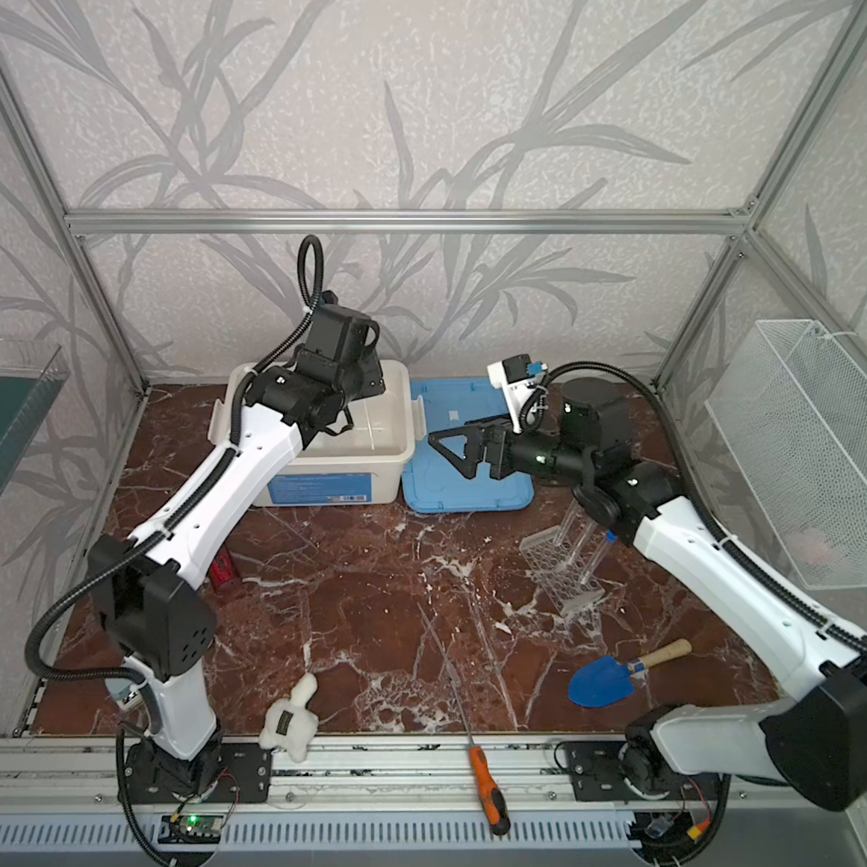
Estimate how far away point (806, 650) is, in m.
0.42
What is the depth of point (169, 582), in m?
0.45
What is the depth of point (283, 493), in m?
0.97
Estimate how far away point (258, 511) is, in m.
1.02
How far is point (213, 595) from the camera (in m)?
0.91
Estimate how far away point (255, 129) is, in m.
0.87
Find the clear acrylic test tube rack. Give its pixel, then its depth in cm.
(567, 560), 93.8 cm
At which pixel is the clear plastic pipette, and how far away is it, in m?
(452, 670), 0.840 m
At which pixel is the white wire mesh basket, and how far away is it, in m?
(859, 501), 0.628 m
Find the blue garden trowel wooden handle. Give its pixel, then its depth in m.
(603, 682), 0.841 m
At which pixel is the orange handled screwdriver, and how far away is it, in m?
(493, 805), 0.706 m
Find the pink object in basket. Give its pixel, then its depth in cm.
(811, 546), 73.9 cm
